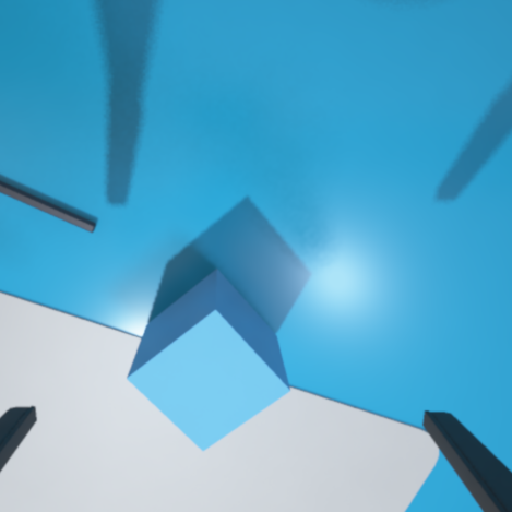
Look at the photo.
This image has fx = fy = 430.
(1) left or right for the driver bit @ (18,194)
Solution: Left
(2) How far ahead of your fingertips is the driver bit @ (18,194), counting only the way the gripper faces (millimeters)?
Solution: 54mm
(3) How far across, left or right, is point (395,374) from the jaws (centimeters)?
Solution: 7.0cm right
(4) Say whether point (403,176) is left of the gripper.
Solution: No
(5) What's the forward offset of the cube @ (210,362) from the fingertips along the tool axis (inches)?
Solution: 0.9in
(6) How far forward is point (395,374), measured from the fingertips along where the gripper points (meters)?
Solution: 0.065m
